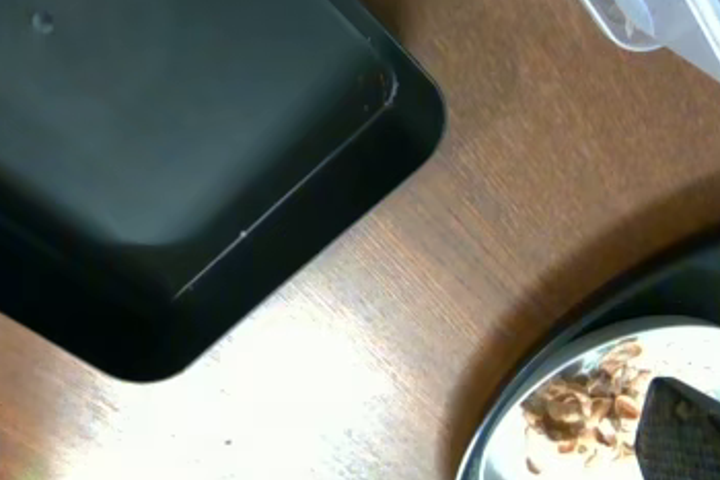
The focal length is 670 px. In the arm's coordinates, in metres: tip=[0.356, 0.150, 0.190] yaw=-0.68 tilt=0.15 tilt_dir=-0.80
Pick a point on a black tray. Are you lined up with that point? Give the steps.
Black tray: at (15, 36)
Spot straight below the gripper: (249, 39)
Error right in the picture ≈ -0.092 m
Error up in the picture ≈ 0.004 m
Picture right, in the arm's axes = (cos(yaw), sin(yaw)) = (cos(-0.68), sin(-0.68)) = (0.778, -0.629)
Picture up, in the arm's axes = (-sin(yaw), cos(yaw)) = (0.629, 0.778)
Move = error right · picture right + error up · picture up = -0.092 · (0.778, -0.629) + 0.004 · (0.629, 0.778) = (-0.069, 0.061) m
Goal = tip + move = (0.356, 0.150) + (-0.069, 0.061) = (0.287, 0.211) m
Distance to move = √((-0.069)² + 0.061²) = 0.092 m
Lined up (within 0.02 m)? 0.092 ≥ 0.02, so no
